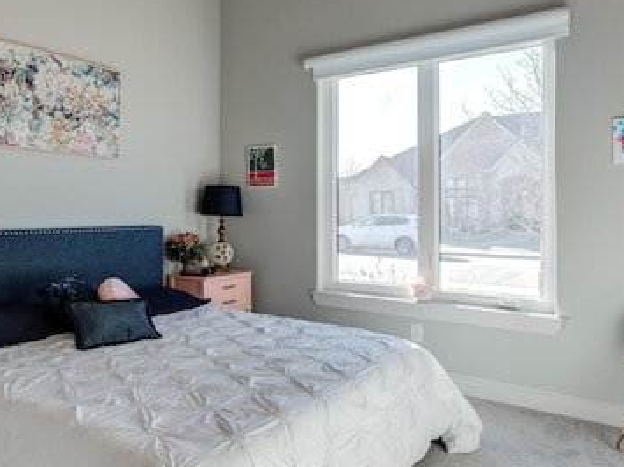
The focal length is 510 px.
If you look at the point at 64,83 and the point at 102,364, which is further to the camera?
the point at 64,83

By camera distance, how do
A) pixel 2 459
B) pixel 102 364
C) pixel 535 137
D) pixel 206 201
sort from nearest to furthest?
1. pixel 2 459
2. pixel 102 364
3. pixel 535 137
4. pixel 206 201

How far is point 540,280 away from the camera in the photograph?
11.2ft

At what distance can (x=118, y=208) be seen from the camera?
349 centimetres

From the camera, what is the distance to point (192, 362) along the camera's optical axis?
7.12ft

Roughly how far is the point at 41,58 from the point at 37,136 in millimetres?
477

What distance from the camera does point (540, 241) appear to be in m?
3.39

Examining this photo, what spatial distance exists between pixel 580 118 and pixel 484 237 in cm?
87

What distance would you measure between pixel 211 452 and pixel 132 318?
127cm

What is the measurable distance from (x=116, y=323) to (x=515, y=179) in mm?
2547

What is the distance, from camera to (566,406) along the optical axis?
131 inches

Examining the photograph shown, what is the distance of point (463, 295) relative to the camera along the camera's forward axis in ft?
11.8

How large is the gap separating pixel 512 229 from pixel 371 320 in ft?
3.66

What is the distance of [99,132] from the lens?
10.8ft

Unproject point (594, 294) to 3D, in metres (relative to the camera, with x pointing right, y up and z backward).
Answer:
(1.57, -0.33, -3.24)

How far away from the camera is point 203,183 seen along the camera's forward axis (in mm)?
4281

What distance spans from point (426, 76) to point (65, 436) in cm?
313

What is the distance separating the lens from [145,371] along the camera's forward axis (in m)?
2.03

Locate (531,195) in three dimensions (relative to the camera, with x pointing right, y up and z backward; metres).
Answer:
(1.31, 0.24, -3.40)

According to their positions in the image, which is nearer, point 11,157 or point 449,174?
point 11,157

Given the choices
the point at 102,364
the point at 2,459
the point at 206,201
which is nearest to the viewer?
the point at 2,459

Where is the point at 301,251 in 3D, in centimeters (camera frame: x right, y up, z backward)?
(-11, -14, -410)

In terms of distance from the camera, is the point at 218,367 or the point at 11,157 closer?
the point at 218,367
